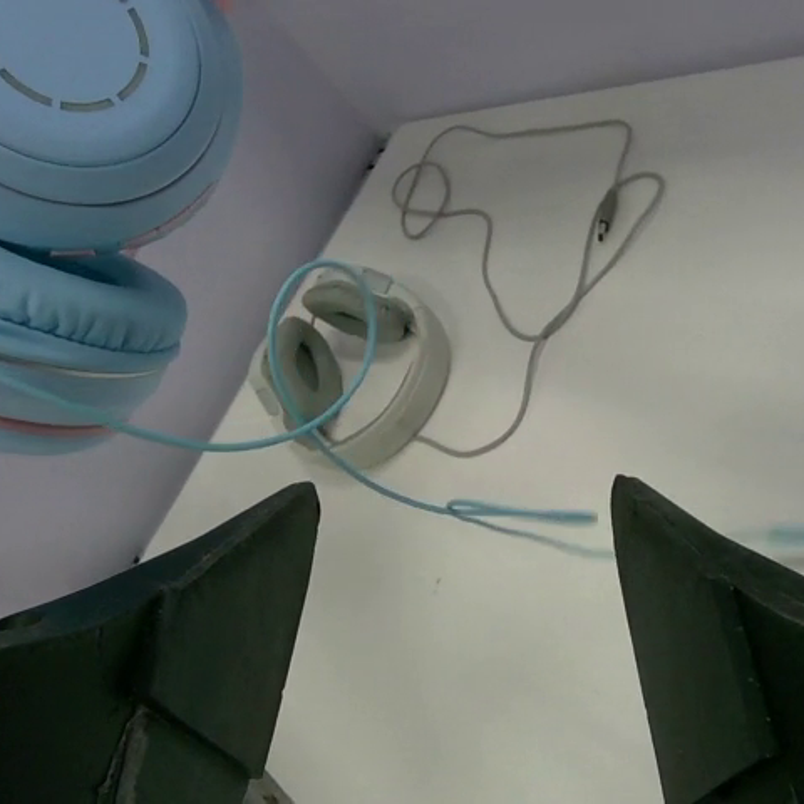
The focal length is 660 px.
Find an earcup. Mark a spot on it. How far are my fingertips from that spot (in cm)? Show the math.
Where the fingertips would meet: at (464, 492), depth ≈ 14.9 cm
Earcup: at (87, 330), depth ≈ 16.9 cm
Forward = object depth - fingertip depth = 16.9 - 14.9 = 2.0 cm
Right of the fingertips ≈ -9.8 cm
Down from the fingertips ≈ -3.9 cm
Distance = sqrt(forward^2 + right^2 + down^2) = sqrt(2.0^2 + (-9.8)^2 + (-3.9)^2) = 10.7 cm
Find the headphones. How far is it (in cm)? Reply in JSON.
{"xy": [94, 109], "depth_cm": 15.3}
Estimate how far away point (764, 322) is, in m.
0.44
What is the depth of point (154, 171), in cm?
16.2
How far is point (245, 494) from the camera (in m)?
0.70
